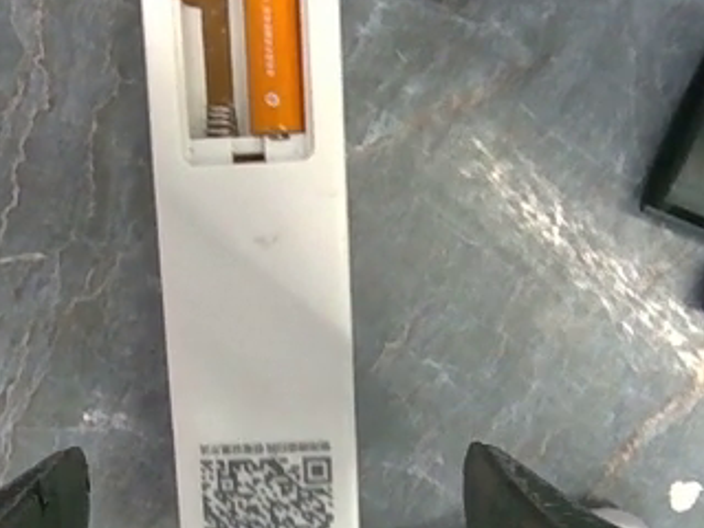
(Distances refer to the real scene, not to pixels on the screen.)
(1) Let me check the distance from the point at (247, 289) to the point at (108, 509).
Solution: That's roughly 6.3 cm.
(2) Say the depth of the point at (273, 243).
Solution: Estimated at 16.2 cm.
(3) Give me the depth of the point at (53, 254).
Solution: Its depth is about 17.8 cm.
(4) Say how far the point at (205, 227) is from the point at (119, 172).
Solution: The distance is about 2.9 cm.
